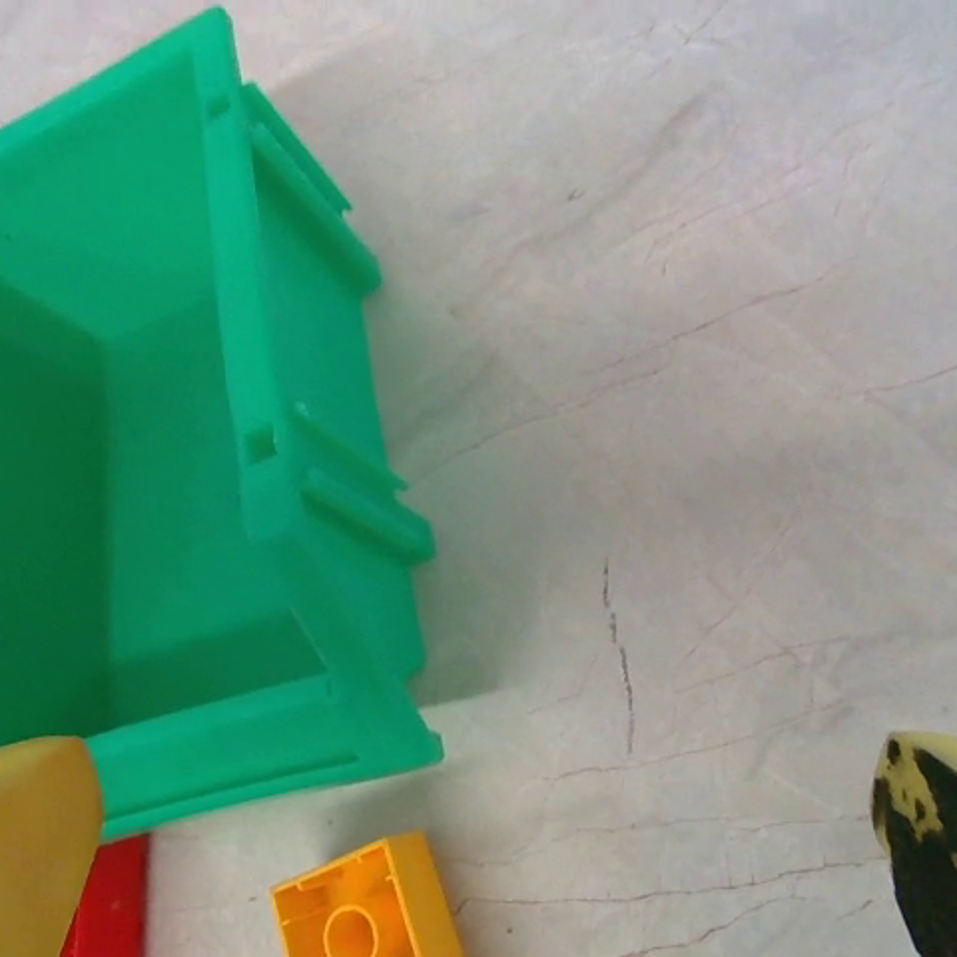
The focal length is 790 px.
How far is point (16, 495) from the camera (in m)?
0.226
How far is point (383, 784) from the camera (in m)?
0.196
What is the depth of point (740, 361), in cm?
19.6
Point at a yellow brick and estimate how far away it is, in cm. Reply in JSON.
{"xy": [357, 916], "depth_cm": 16.9}
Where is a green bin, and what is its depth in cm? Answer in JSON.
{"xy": [312, 519], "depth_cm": 14.8}
